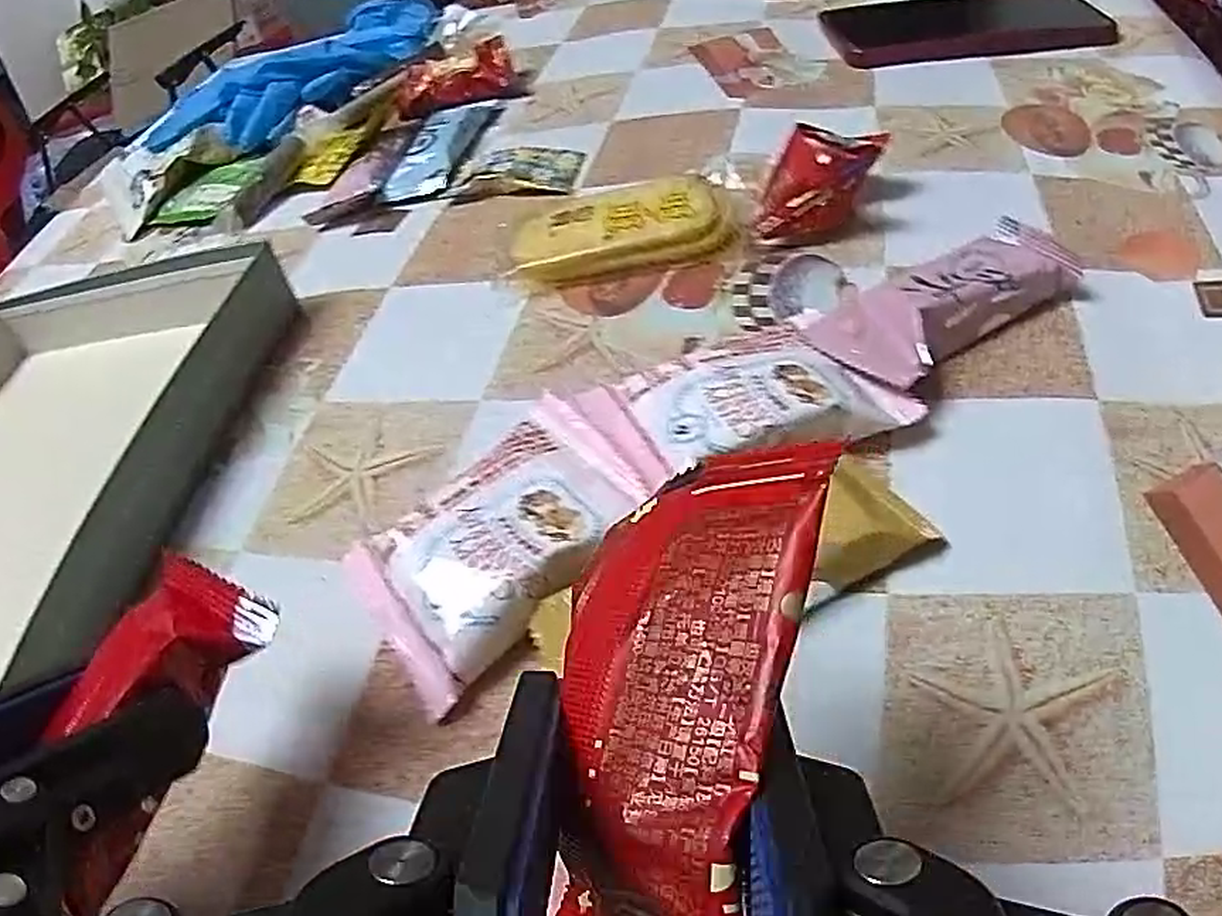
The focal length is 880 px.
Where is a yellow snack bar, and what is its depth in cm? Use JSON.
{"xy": [656, 221], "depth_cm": 29.8}
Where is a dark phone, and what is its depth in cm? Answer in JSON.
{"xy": [868, 36], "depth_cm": 40.4}
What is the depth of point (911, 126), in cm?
34.6
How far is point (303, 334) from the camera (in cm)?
32.3
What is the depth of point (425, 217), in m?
0.36
